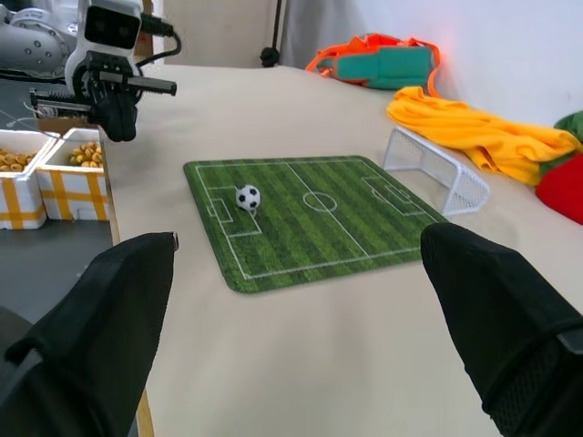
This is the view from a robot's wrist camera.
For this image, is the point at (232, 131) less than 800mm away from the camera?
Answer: yep
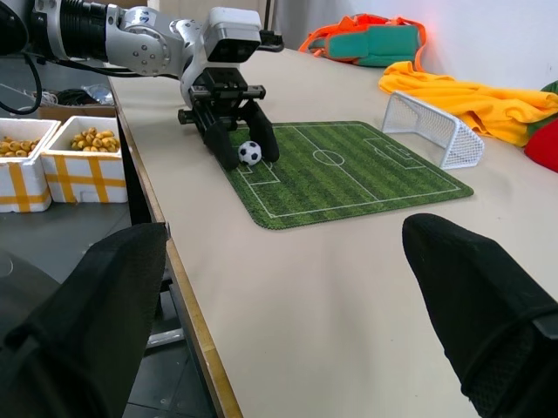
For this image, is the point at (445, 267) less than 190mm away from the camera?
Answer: yep
